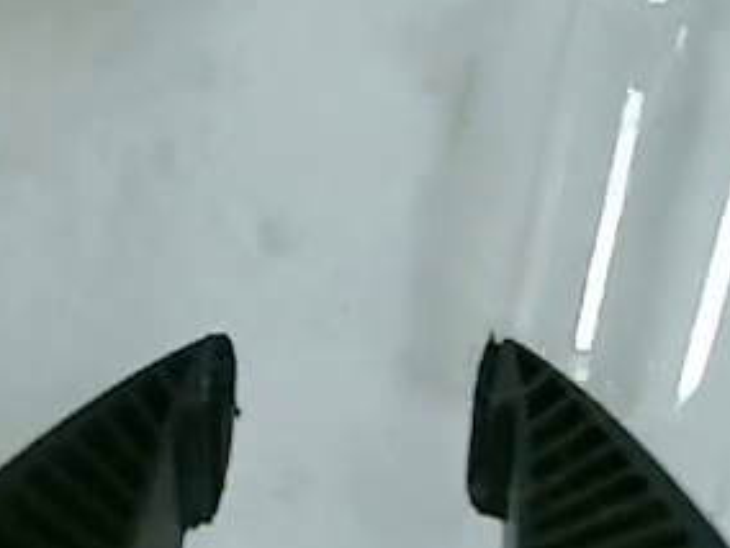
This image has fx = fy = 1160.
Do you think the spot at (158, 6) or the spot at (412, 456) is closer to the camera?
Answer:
spot at (158, 6)
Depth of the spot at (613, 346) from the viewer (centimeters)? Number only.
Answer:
21.4
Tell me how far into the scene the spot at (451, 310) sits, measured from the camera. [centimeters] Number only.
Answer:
20.8
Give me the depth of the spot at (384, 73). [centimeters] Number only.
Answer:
19.2
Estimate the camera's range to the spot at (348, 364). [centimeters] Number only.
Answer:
20.9
